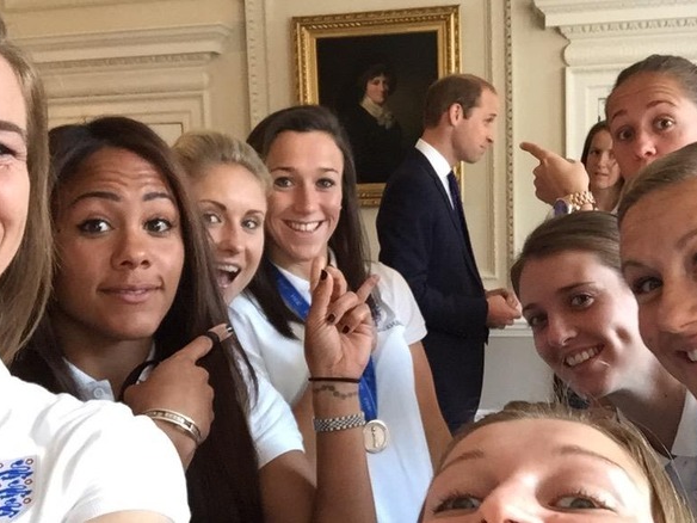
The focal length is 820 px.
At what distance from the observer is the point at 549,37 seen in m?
4.43

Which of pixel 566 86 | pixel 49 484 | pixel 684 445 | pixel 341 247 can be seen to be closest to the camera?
pixel 49 484

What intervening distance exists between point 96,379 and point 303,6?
11.5 ft

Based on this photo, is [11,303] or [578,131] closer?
[11,303]

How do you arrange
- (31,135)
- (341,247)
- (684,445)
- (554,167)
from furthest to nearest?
(554,167) > (341,247) > (684,445) > (31,135)

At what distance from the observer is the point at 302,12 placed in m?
4.67

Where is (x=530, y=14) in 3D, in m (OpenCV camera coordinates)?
(0.98, -1.33, 4.45)

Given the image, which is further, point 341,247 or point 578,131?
point 578,131

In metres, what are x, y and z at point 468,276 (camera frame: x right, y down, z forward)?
(0.48, 0.06, 3.29)

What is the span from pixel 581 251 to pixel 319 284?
0.60 meters

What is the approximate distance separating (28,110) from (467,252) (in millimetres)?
2292

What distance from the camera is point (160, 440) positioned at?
1.18m

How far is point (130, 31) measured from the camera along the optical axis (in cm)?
479

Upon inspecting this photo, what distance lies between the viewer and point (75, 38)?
4882 millimetres

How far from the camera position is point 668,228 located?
1324mm

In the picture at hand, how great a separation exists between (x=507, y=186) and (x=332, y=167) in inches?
95.2

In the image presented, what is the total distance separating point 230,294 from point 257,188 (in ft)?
0.90

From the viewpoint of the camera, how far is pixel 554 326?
6.03ft

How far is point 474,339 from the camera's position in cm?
326

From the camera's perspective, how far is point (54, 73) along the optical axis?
196 inches

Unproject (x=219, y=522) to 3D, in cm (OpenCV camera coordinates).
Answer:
(-24, 49, 153)

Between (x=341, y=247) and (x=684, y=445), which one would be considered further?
(x=341, y=247)

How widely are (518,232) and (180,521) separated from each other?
3634 mm
